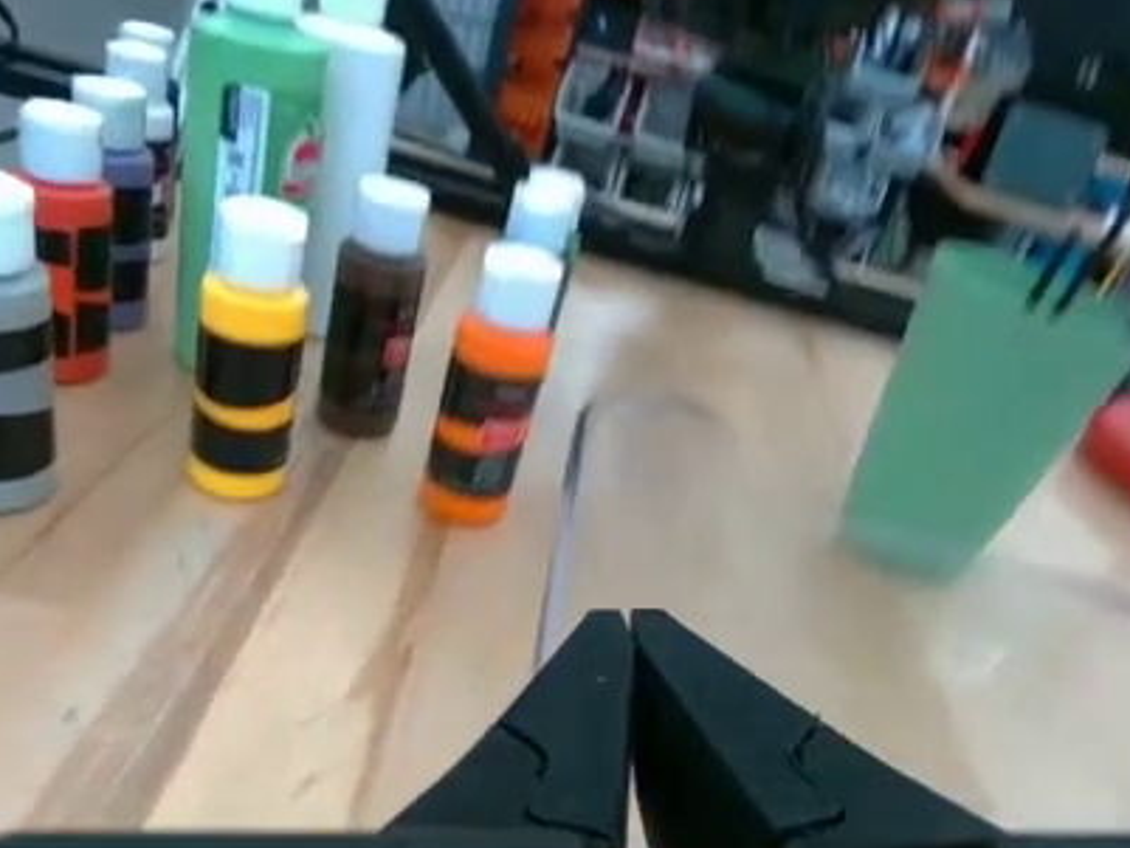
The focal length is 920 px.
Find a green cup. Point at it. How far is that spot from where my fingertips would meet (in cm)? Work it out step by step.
Where the fingertips would meet: at (622, 646), depth ~ 10.9 cm
Green cup: at (1001, 381), depth ~ 34.4 cm
Ahead = object depth - fingertip depth = 34.4 - 10.9 = 23.5 cm
Right of the fingertips ~ 16.6 cm
Down from the fingertips ~ -6.0 cm
Total distance = sqrt(ahead**2 + right**2 + down**2) = sqrt(23.5**2 + 16.6**2 + (-6.0)**2) = 29.4 cm
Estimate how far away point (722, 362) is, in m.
0.545
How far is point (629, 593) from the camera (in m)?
0.331
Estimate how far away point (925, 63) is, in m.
1.950
